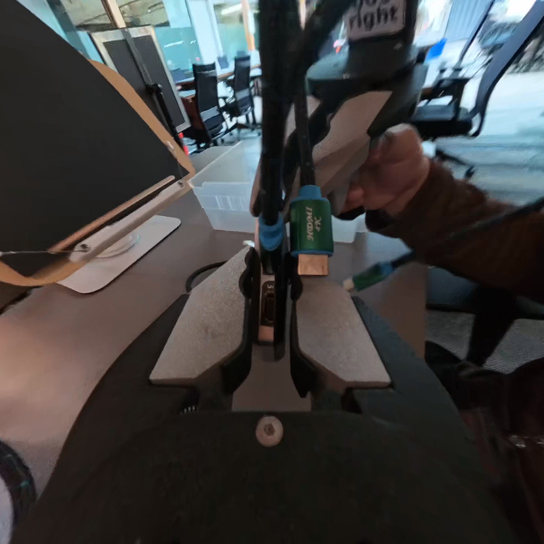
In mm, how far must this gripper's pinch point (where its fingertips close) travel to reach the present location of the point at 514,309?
390

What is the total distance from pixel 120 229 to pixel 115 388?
327 millimetres

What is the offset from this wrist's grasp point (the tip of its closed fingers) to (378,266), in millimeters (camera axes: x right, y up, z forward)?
(75, -11, 8)

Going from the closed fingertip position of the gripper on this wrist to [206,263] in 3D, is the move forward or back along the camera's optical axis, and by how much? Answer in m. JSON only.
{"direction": "forward", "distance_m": 0.231}

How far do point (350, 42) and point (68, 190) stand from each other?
35.7 cm

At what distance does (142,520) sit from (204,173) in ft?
1.473

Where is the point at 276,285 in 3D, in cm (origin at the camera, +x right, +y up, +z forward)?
(0.2, -0.7, 11.5)

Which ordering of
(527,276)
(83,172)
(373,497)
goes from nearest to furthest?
(373,497)
(527,276)
(83,172)

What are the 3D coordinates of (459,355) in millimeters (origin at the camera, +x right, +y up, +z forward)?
(775, -343, 942)

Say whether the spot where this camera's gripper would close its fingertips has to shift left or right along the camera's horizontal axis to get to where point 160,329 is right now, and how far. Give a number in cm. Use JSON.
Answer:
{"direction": "left", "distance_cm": 3.8}

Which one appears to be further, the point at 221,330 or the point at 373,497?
the point at 221,330

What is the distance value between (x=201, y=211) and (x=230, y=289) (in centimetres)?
46.7

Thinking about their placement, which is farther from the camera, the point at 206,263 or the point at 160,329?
the point at 206,263

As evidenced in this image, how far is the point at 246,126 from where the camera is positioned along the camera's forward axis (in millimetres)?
3758

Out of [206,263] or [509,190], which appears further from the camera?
[509,190]

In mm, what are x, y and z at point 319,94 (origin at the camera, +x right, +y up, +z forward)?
(33, 125, 161)

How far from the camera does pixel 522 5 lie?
3.902m

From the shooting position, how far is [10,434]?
230mm

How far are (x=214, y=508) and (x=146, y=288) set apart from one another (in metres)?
0.373

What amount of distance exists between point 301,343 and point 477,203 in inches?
11.70

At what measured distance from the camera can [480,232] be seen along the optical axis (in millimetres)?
271

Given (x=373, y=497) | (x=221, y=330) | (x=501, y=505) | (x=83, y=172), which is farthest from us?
(x=83, y=172)

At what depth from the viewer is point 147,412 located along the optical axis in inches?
2.22

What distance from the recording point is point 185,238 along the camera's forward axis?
1.476 ft

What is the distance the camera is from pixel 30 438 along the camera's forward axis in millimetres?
224

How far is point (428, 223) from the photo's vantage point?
0.253 meters

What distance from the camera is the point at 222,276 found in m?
0.106
